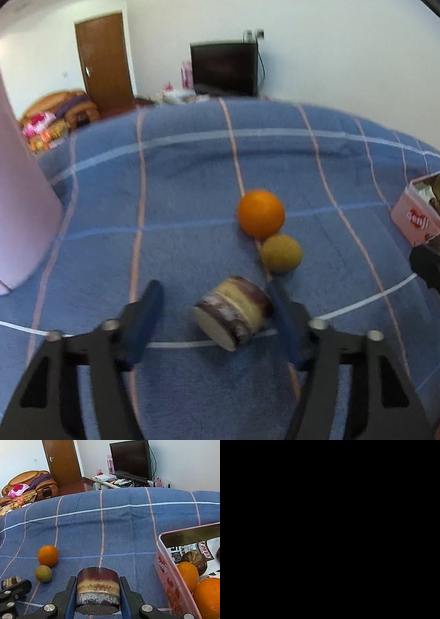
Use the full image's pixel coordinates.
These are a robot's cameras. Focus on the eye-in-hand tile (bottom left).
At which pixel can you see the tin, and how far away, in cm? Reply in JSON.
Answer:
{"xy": [169, 583], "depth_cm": 13.7}

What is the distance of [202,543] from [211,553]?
0.074ft

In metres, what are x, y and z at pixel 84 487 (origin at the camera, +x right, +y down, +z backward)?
(-0.645, -1.097, -3.539)

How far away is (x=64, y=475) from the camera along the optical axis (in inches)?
153.29

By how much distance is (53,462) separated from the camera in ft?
11.732

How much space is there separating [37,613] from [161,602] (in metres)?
0.133

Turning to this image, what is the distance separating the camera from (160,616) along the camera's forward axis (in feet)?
0.211

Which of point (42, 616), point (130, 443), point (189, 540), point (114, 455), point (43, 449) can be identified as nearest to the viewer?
point (42, 616)

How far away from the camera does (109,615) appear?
0.440 ft

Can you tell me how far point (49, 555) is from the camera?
20.1cm

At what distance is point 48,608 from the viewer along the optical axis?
0.067 metres

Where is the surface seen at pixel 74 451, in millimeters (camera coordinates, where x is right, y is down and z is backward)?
(-1005, -2337, -3714)

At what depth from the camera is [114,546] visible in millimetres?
229

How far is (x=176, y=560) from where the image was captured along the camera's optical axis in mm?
184

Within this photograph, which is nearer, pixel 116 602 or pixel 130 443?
pixel 116 602

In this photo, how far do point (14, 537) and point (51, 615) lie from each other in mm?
304

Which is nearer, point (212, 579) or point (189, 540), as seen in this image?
point (212, 579)

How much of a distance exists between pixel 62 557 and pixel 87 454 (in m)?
3.538
